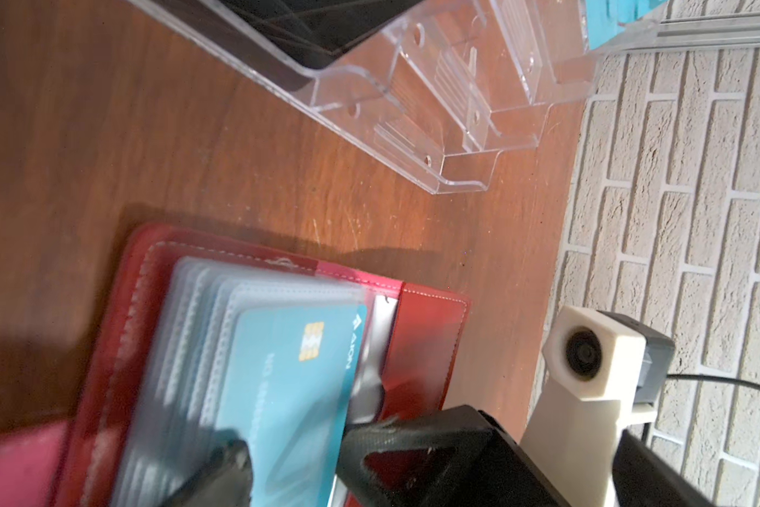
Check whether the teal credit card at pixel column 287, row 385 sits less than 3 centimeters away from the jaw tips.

No

